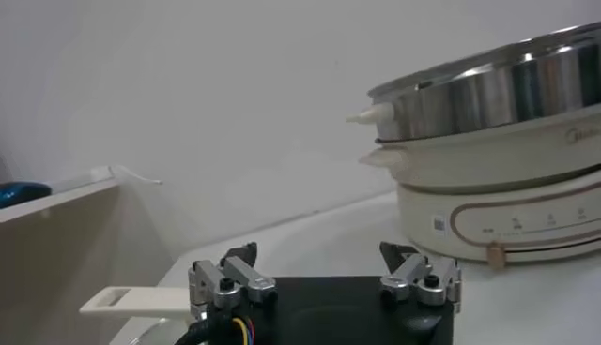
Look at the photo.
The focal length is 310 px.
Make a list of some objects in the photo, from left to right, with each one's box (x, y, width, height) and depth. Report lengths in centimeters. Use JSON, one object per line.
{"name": "blue computer mouse", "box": [0, 182, 52, 27], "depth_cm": 50.3}
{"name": "white electric cooker", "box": [348, 23, 253, 243], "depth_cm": 30.2}

